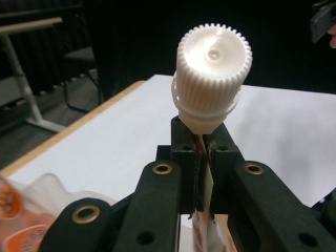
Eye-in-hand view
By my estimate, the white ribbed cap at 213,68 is 7.1 cm from the camera.
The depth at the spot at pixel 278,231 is 4.7 cm.
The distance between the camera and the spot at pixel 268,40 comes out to 109.1 cm.
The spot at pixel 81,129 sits 47.1 cm from the camera.
